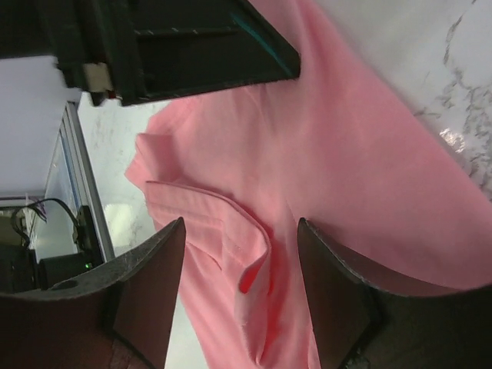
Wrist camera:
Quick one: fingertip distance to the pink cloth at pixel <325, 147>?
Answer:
Roughly 5.9 centimetres.
